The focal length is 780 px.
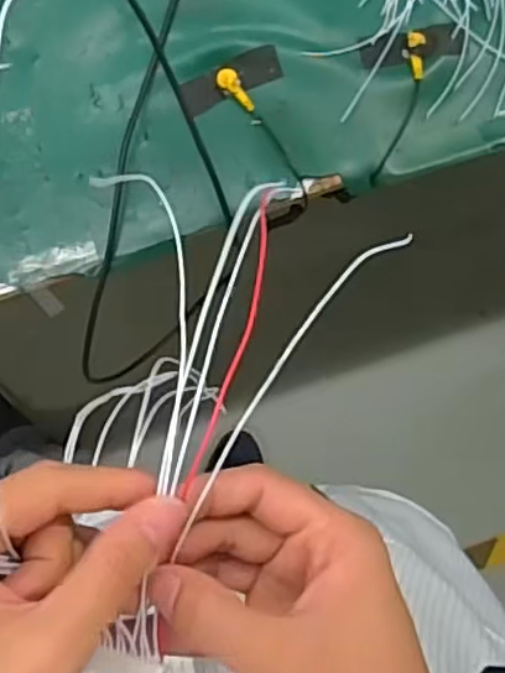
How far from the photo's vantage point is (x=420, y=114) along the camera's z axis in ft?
1.985

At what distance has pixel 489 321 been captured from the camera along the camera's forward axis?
4.437 ft

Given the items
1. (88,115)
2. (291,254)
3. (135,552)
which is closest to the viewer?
(135,552)

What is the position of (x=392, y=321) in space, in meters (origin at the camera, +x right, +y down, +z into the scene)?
(0.245, -0.031, 1.378)

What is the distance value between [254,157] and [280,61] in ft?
0.272

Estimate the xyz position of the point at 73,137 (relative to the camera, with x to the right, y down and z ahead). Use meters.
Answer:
(-0.144, -0.160, 0.604)

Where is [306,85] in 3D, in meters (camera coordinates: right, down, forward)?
(0.043, -0.202, 0.607)

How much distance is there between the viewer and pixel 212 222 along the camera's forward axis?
605 millimetres

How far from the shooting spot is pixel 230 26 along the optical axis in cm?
60.7

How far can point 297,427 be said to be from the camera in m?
1.416

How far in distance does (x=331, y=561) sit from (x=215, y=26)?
0.463 m

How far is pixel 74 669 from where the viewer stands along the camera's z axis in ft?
0.802

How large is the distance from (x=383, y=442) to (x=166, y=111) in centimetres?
93.7

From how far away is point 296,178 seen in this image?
60.1cm

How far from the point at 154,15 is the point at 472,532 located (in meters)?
1.092

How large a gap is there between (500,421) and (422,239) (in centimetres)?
33.8

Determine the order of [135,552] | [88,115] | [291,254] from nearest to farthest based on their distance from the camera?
1. [135,552]
2. [88,115]
3. [291,254]

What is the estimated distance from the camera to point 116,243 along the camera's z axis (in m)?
0.605

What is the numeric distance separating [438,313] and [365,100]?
2.630ft

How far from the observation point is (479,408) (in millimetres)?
1379

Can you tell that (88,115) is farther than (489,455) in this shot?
No

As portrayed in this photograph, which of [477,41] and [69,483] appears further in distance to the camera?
[477,41]

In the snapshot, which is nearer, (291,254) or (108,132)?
(108,132)
